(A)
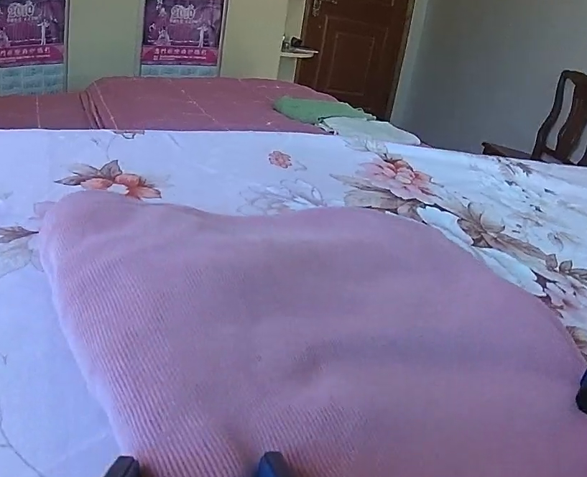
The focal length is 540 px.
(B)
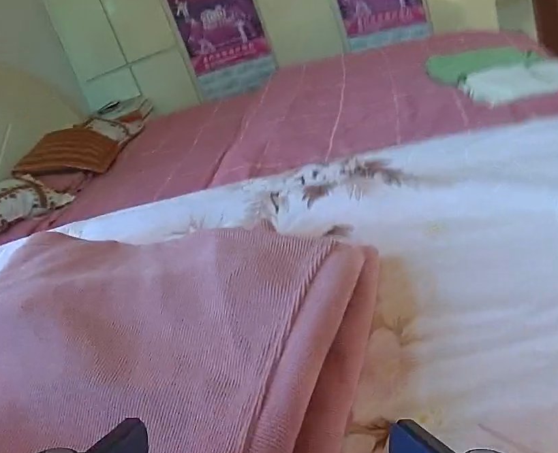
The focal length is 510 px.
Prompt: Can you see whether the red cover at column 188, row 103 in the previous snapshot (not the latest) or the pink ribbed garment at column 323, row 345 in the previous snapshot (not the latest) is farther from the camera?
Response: red cover

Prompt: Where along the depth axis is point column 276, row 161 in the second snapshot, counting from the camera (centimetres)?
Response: 109

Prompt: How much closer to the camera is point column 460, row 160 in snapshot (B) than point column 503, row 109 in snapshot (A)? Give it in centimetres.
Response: 270

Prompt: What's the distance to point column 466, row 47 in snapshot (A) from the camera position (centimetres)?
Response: 322

